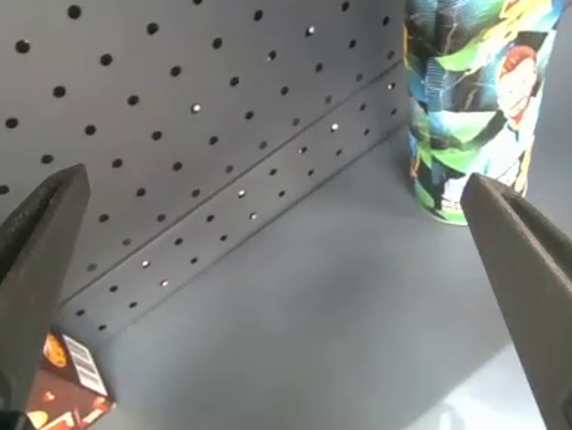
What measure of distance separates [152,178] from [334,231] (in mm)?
126

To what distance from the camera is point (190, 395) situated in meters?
0.27

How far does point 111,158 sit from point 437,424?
20.2 centimetres

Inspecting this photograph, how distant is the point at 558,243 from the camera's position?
0.10 metres

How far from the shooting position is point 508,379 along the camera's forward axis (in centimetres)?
24.9

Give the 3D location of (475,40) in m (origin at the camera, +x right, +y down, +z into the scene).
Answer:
(0.074, -0.069, 0.199)

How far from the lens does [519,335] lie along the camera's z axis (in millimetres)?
106

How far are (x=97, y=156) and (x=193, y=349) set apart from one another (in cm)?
13.2

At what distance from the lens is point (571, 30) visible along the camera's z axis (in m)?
0.40

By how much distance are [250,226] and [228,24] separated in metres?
0.13

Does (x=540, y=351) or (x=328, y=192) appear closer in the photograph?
(x=540, y=351)

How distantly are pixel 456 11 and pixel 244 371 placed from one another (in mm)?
205

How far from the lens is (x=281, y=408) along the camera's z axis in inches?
10.16

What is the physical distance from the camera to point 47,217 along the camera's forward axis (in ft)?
0.32

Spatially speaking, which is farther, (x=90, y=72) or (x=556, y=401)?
(x=90, y=72)

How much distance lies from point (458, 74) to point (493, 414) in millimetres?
159

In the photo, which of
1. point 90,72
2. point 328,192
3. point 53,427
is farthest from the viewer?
point 328,192

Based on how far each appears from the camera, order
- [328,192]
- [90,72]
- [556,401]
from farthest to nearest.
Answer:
[328,192]
[90,72]
[556,401]

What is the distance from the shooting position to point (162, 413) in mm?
267

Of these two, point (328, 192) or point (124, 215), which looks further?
point (328, 192)

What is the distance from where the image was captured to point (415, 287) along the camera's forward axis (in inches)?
11.25

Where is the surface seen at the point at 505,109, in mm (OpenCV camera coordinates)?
(101, -49, 236)

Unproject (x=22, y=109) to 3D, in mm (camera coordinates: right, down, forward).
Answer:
(-105, -42, 184)
